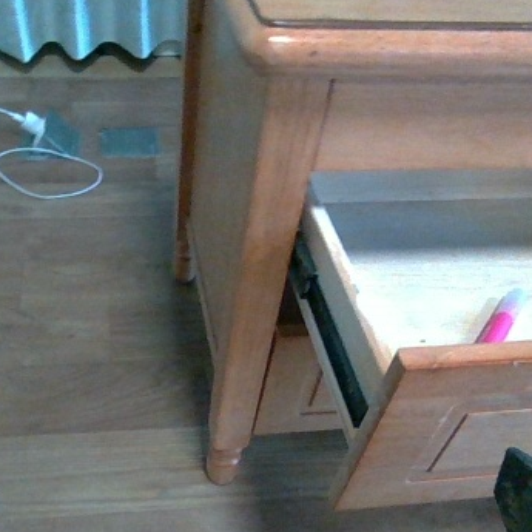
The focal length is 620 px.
Counting only the direction the gripper points, the drawer located at (484, 412) is ahead of the jaw tips by 18 cm.
The approach-axis offset between the TCP and the pink stick located at (498, 316) is 33 cm.
Measured left/right from the fingertips, the pink stick located at (498, 316) sits 23 cm right.
In this image, the drawer located at (484, 412) sits on the gripper's right.
